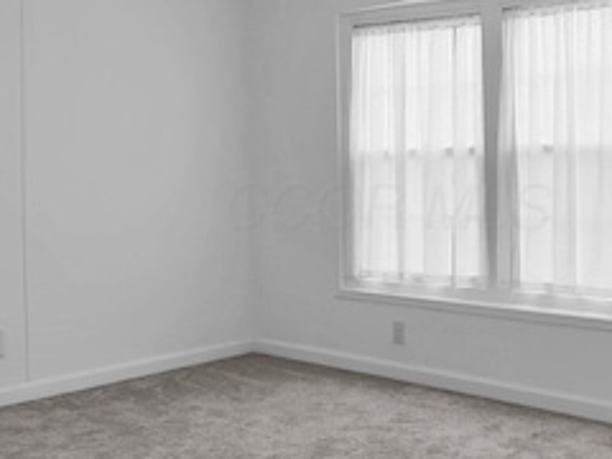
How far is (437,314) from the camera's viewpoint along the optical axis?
446cm

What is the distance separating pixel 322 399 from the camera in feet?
14.0

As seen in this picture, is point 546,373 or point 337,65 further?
point 337,65

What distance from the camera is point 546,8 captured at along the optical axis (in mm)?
4026

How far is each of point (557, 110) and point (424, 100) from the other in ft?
2.69

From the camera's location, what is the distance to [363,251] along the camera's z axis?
4.89m

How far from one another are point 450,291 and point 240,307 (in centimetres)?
150

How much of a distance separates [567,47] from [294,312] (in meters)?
2.29

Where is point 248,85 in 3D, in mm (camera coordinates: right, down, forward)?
(-350, -919, 5423)

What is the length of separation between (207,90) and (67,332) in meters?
1.65

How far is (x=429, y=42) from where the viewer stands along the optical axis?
178 inches

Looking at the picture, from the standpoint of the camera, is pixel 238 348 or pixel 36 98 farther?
pixel 238 348

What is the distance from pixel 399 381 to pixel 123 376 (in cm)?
152

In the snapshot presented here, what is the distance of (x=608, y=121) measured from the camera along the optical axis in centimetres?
380

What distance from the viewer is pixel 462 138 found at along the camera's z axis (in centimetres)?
443

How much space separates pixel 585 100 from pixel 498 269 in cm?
96

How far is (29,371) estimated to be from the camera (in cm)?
451

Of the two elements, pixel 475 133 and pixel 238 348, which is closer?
pixel 475 133

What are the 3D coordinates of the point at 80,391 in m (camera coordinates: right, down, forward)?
(-1.17, 0.84, 4.62)

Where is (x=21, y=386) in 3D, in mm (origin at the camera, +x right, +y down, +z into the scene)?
(-1411, 783, 4454)

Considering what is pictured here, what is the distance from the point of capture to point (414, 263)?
465cm
